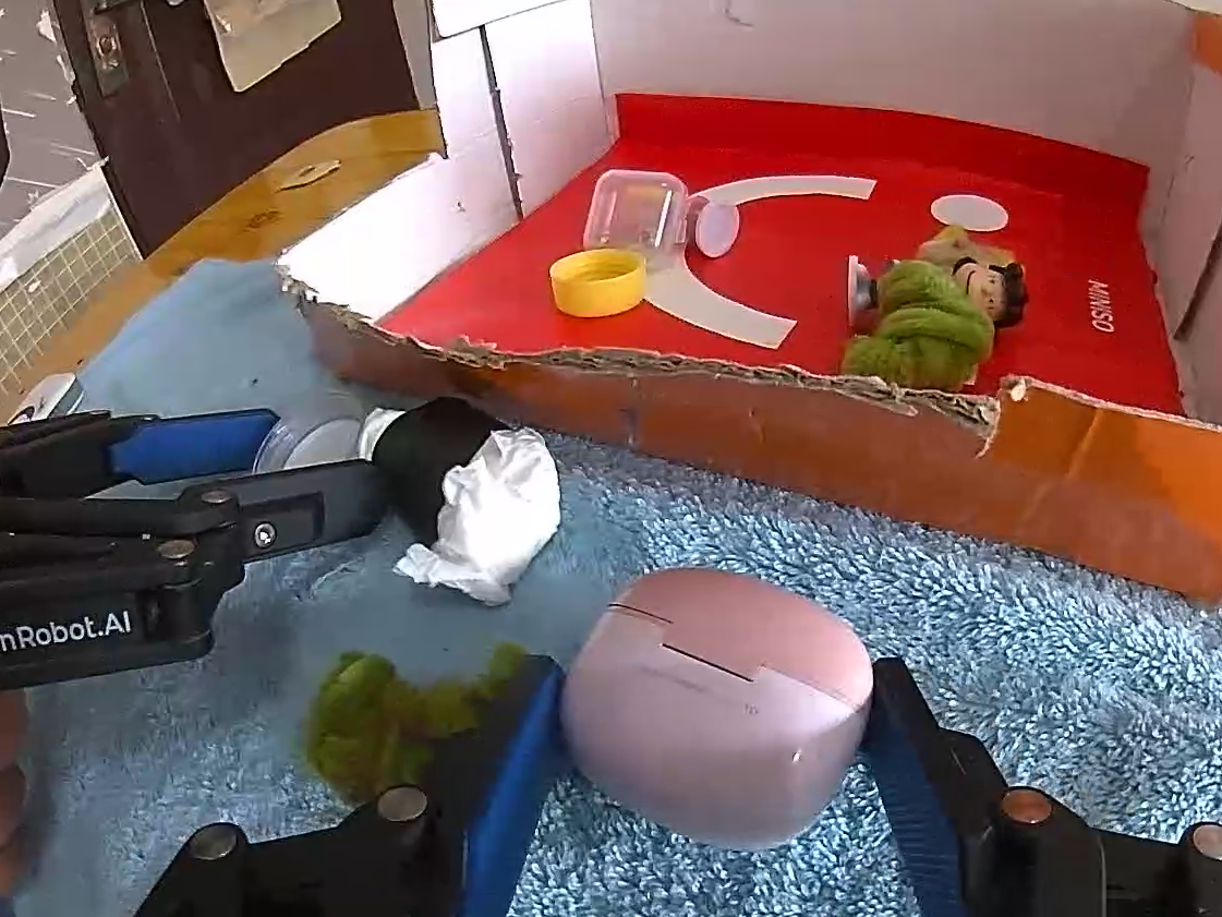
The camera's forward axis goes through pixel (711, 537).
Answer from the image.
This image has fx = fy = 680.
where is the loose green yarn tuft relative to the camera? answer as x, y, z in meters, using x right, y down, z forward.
-0.062, 0.040, 0.113
